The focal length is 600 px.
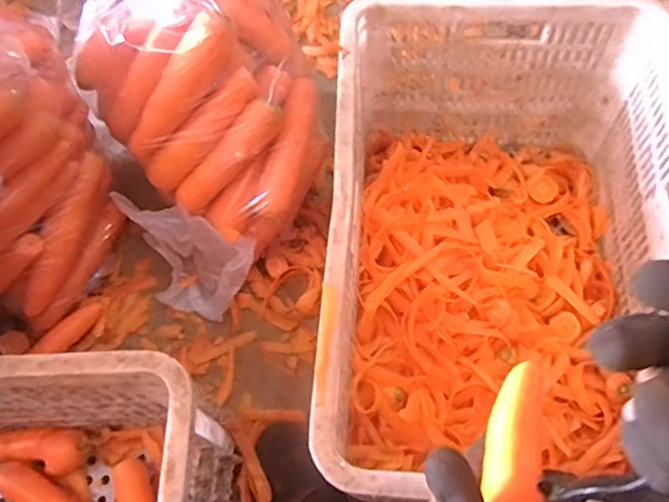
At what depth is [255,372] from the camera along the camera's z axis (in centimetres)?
77.8

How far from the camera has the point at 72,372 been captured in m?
0.501

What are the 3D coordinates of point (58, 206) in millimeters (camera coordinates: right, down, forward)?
(-327, -52, 721)

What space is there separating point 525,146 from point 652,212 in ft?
0.901

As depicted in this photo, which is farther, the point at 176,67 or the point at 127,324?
the point at 127,324

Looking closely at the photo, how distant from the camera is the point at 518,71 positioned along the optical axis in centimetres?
74.1

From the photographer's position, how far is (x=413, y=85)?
2.566 feet

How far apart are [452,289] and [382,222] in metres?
0.113

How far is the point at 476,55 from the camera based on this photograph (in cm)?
72.7

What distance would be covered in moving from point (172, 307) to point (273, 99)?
0.304 meters

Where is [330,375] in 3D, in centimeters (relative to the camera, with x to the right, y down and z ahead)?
(-0.3, 10.1, 49.0)

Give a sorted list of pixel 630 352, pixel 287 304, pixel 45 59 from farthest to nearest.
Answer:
pixel 287 304
pixel 45 59
pixel 630 352

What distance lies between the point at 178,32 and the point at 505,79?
0.405m

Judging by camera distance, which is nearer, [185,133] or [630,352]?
[630,352]

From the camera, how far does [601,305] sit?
0.706 metres

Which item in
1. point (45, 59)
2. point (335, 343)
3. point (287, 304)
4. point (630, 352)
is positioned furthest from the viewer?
point (287, 304)

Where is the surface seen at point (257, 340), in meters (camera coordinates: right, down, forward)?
(-0.100, 0.117, 0.788)

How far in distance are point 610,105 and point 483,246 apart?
0.851 feet

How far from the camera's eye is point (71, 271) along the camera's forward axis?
762mm

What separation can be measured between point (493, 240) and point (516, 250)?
0.031 metres

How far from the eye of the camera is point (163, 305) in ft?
2.636

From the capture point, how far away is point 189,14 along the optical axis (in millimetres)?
668

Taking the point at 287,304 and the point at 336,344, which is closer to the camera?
the point at 336,344
